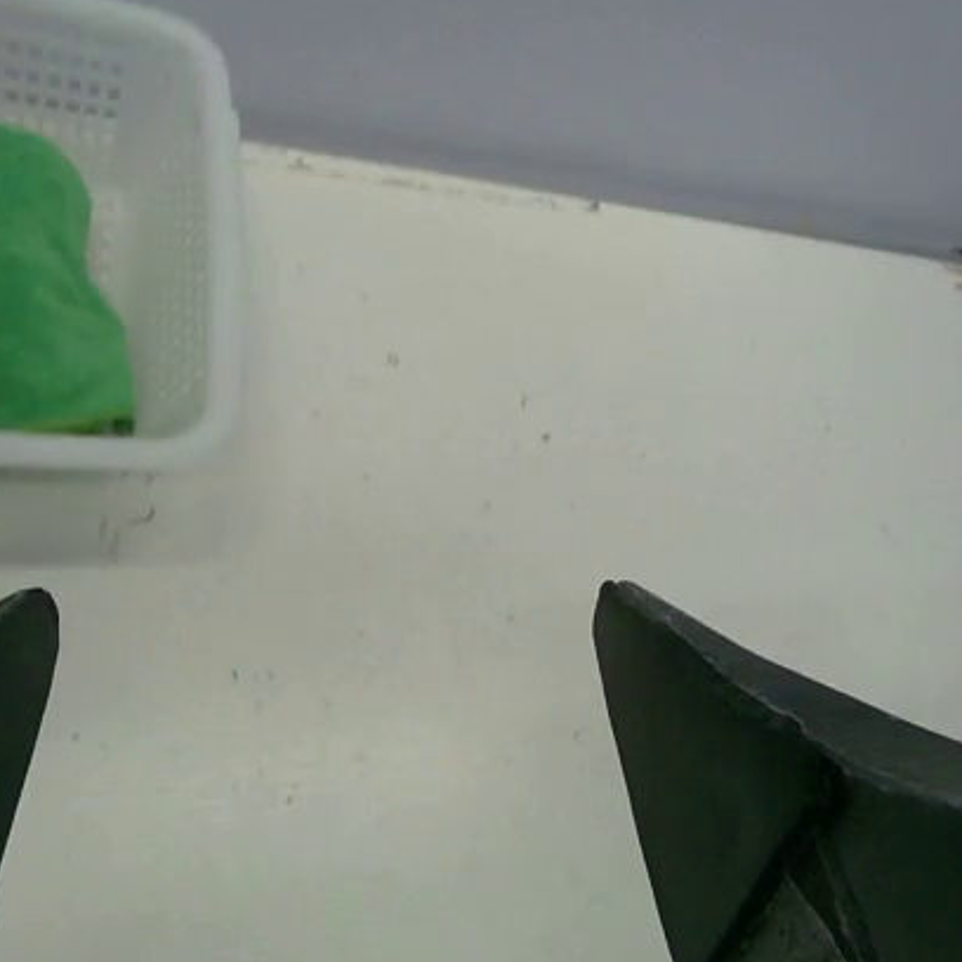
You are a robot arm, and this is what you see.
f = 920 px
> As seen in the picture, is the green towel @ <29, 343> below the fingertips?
no
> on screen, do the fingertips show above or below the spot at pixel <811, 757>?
above
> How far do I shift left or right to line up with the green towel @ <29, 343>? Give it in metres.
left by 0.140 m
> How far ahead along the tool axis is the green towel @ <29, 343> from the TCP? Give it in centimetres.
~21.6 cm
